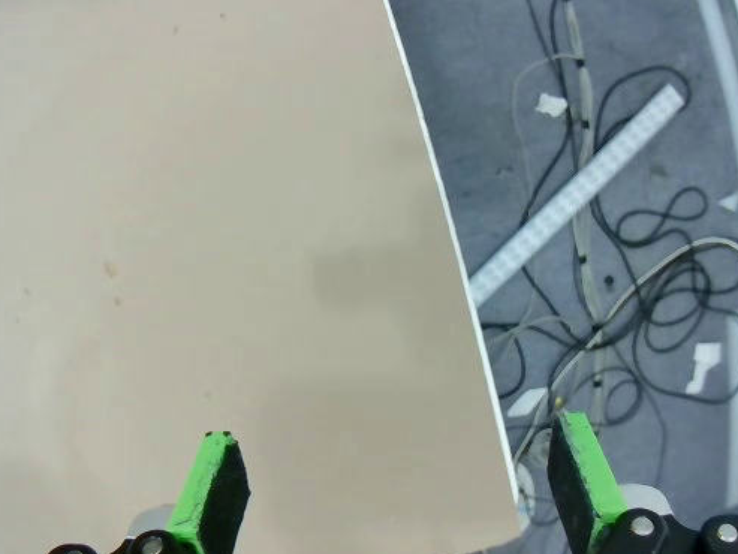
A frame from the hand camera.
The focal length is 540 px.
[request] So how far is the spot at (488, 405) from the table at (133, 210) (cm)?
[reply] 27.4 centimeters
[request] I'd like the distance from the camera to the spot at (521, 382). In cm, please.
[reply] 135.0 centimeters
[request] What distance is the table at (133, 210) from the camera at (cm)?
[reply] 33.5 centimeters
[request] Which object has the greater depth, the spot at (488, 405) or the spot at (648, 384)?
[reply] the spot at (648, 384)
